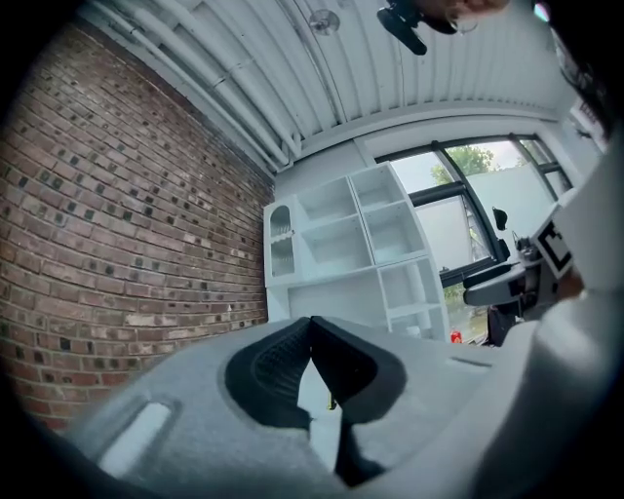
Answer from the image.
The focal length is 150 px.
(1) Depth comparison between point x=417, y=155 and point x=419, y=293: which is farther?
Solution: point x=417, y=155
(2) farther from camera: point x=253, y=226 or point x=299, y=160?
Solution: point x=299, y=160
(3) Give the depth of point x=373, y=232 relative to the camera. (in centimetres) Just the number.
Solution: 99.1
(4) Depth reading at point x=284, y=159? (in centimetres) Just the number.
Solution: 136.2
